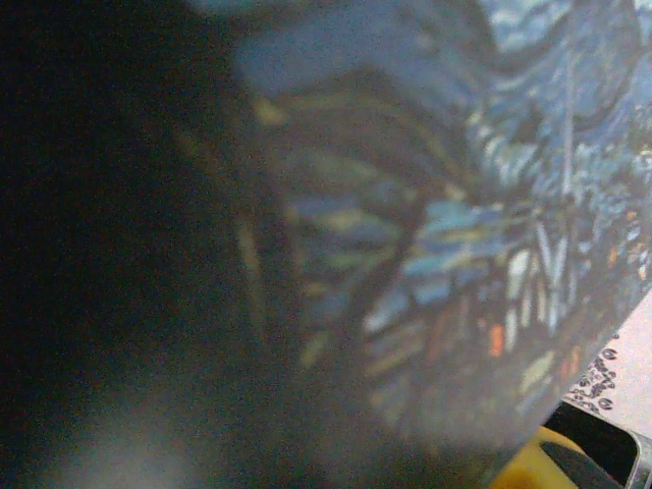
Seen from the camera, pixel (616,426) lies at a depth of 14 cm.
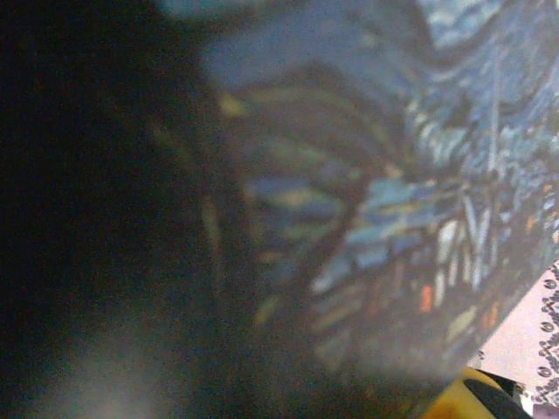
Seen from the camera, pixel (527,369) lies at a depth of 47 cm.
